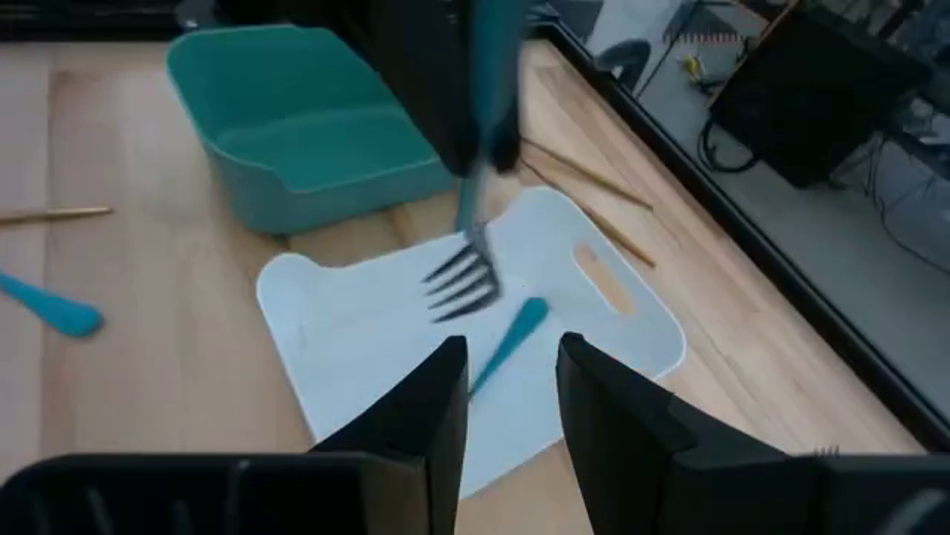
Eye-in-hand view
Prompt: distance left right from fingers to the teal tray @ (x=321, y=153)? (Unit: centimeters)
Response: Left by 13.6 centimeters.

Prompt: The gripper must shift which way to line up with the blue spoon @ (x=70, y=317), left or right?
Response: Left.

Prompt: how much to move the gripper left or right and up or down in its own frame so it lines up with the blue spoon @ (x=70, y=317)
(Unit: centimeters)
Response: Left by 23.7 centimeters and down by 6.3 centimeters.

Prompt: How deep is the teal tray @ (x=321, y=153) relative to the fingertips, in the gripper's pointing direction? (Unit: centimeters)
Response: ~30.8 centimeters.

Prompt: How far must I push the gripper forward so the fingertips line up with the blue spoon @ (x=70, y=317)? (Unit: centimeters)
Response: ~14.4 centimeters.

